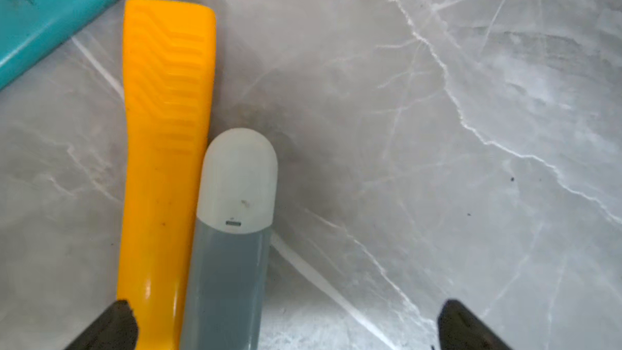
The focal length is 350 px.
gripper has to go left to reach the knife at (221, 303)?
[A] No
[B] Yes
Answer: B
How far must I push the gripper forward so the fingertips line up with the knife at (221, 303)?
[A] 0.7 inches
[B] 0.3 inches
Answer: A
